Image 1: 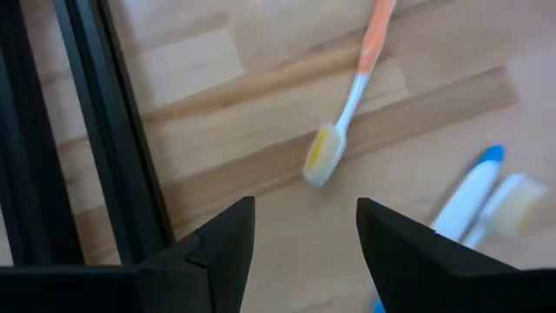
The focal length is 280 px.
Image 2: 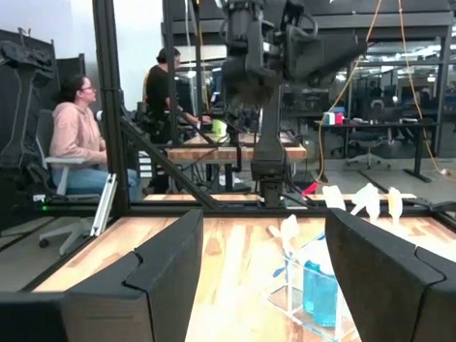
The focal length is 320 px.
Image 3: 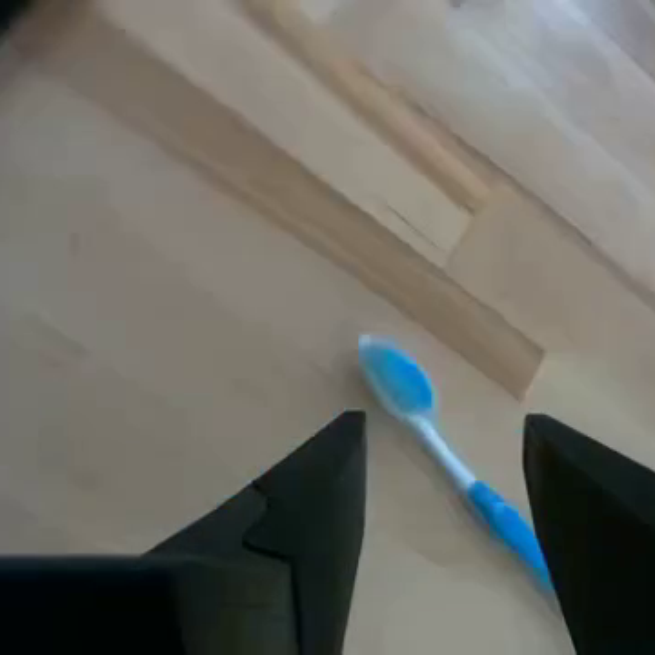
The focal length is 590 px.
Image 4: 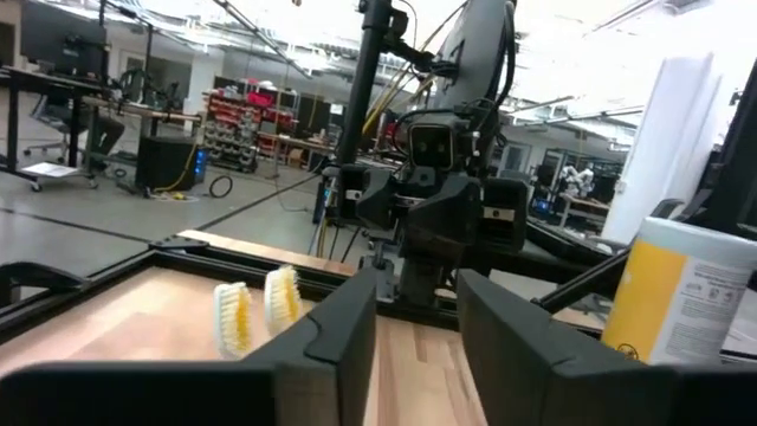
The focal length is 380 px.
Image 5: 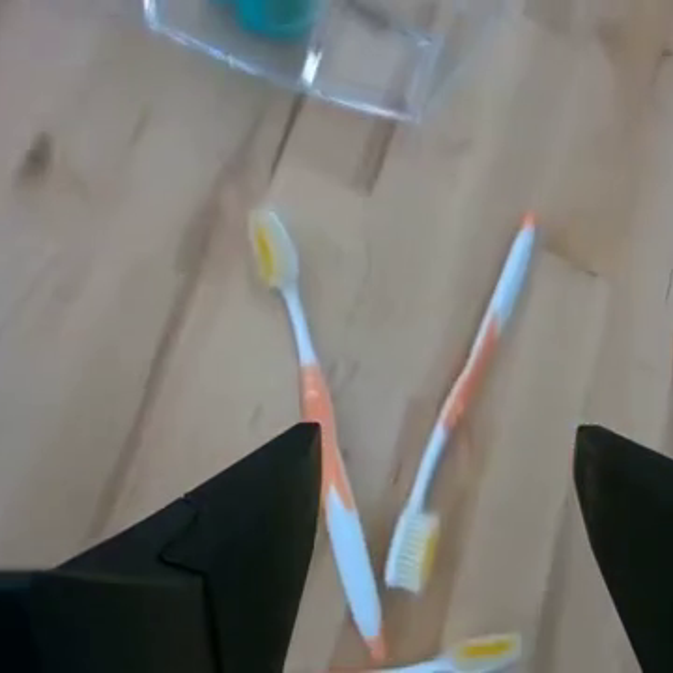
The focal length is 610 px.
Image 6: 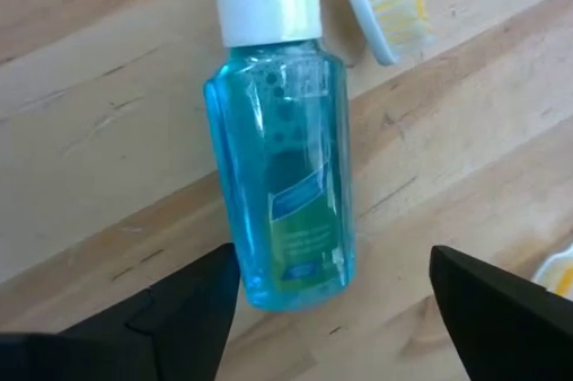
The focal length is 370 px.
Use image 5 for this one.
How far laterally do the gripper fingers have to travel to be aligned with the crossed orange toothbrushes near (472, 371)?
right by 1.0 inches
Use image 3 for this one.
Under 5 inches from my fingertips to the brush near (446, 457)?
yep
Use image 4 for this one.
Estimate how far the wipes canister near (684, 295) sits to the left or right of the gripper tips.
right by 12.0 inches
